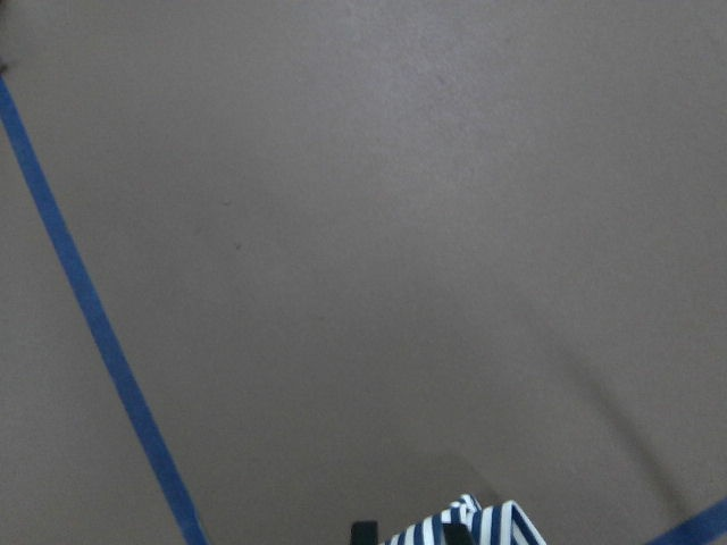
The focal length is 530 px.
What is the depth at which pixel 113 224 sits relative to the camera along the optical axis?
0.822ft

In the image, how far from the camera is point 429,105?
23.6 cm

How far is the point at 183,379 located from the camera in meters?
0.23

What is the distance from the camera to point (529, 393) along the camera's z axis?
0.682ft

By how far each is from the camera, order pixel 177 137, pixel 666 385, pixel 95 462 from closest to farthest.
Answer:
pixel 666 385, pixel 95 462, pixel 177 137

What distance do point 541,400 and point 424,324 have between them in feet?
0.18

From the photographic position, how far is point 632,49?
0.744 ft

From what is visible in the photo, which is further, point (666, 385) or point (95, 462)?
point (95, 462)

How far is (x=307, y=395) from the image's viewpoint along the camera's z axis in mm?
222

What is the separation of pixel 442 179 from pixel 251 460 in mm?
145

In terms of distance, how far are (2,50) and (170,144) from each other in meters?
0.12

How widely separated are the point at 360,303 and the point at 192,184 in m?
0.10

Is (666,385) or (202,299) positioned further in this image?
(202,299)

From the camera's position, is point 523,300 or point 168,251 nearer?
point 523,300

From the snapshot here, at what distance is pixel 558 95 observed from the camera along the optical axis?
0.23 m

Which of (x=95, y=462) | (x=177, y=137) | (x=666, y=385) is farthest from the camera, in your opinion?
(x=177, y=137)

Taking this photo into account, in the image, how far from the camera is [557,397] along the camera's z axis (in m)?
0.21

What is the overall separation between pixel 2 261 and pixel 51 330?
0.151 feet

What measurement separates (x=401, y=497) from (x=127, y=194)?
0.609 feet

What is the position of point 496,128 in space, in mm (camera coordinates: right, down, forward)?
(58, -62, 229)

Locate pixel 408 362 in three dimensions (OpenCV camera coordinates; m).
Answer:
(0.018, 0.038, 0.218)

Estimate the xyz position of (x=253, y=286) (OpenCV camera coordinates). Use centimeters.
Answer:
(-5.0, 0.7, 23.4)

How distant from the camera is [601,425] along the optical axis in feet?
0.66
